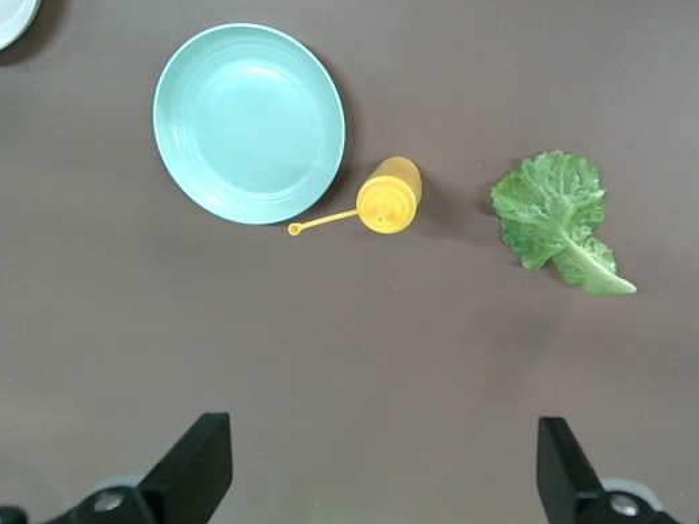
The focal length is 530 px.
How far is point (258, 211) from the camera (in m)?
0.555
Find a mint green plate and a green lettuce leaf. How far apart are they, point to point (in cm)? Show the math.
Mint green plate: at (247, 113), depth ≈ 54.2 cm
Green lettuce leaf: at (550, 209), depth ≈ 53.3 cm
Gap in the image plane ≈ 32.8 cm
Depth gap = 54.2 - 53.3 = 0.9 cm
Distance = sqrt(gap in the image plane^2 + depth gap^2) = sqrt(32.8^2 + 0.9^2) = 32.8 cm
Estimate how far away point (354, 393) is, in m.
0.624
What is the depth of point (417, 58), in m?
0.523
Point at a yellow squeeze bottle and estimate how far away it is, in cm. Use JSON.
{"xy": [388, 198], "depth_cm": 41.0}
